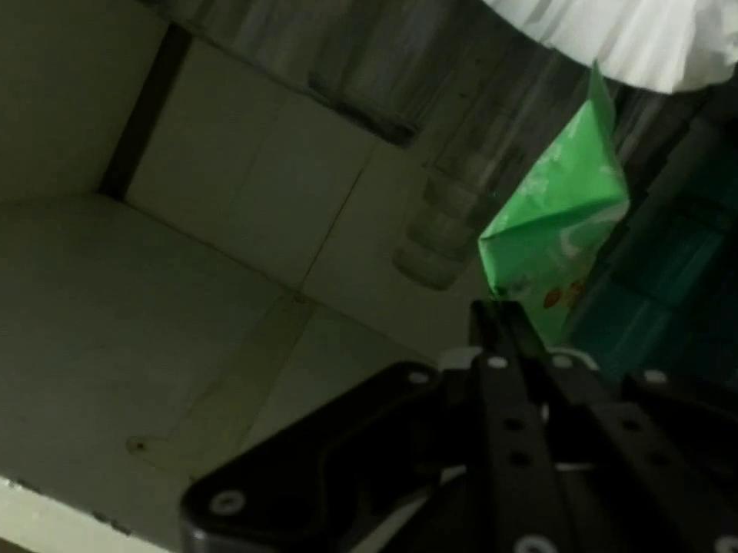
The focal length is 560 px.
Q: How far would I have to move to get from the spot at [321, 185] to the point seen at [566, 206] in a straight line? (Unit: meters) Number only.
A: 0.33
Q: What distance separates the spot at [346, 197] from the camera? (Unit: meters) Number only.
A: 0.46
Q: Next: the spot at [321, 185] or the spot at [284, 322], which is closer to the camera?
A: spot at [284, 322]
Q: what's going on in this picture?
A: a black gripper is at a shiny green packet inside a dim, pale-walled space, with clear plastic-looking items and something white and pleated nearby.
Q: Which of the spot at [219, 325] and the point seen at [566, 206] is at the front, depth-wise?
A: point seen at [566, 206]
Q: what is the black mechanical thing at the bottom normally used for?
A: it's a gripper, used for grabbing and holding objects.
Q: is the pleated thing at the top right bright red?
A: no, the pleated thing is white.
